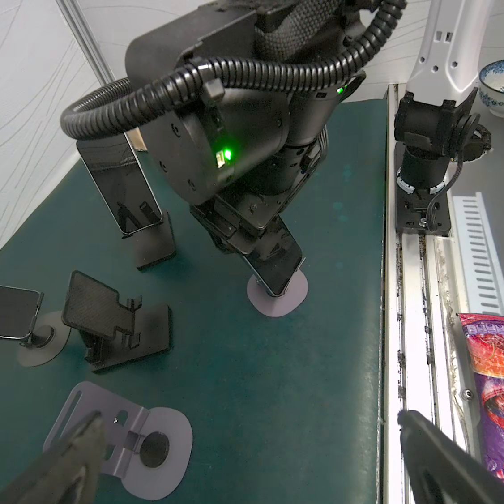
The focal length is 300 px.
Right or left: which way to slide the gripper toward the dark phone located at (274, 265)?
Right

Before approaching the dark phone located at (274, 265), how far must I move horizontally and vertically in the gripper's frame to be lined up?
3.0 cm to the right, 7.8 cm down

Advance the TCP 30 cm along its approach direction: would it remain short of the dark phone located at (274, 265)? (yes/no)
No

